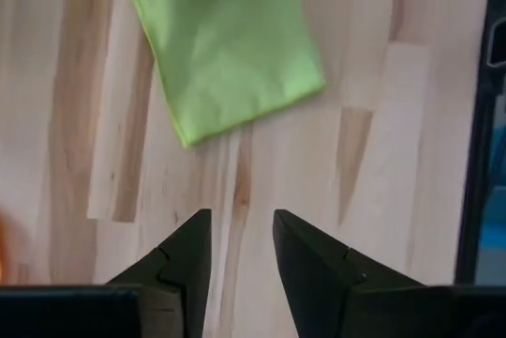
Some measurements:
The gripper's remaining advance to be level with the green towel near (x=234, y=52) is 0.210 m.
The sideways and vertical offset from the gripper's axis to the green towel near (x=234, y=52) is 0.003 m right and 0.064 m up.
